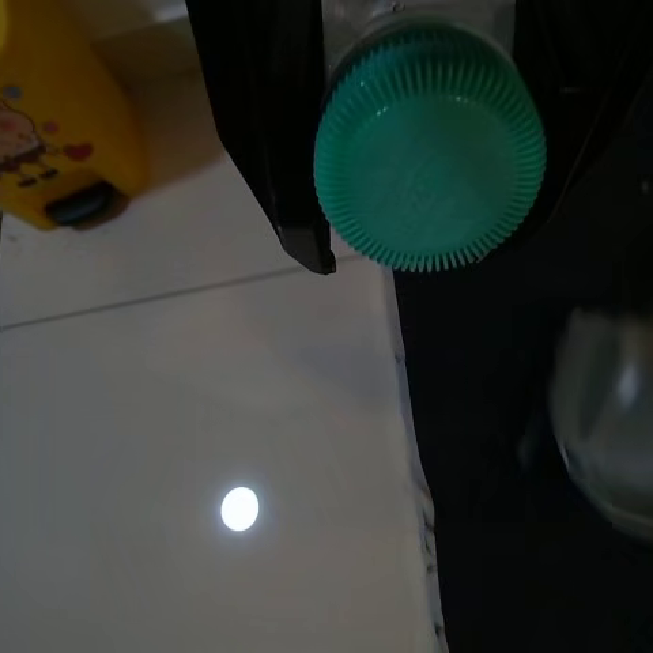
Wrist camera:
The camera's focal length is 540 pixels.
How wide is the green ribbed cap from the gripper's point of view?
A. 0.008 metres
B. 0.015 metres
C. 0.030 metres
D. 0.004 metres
C
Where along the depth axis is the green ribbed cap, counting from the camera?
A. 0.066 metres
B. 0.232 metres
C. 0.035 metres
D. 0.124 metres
A
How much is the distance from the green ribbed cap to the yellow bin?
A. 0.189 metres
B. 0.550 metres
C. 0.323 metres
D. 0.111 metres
B
